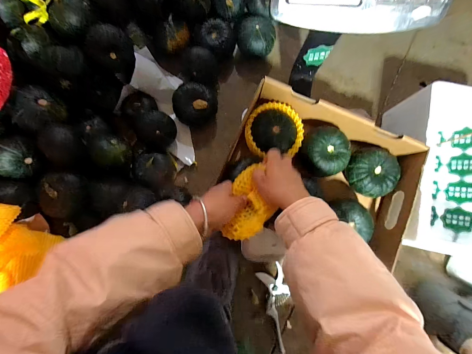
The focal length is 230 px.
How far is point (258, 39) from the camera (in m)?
0.559
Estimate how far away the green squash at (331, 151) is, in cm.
45.8
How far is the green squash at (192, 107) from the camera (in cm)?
56.0
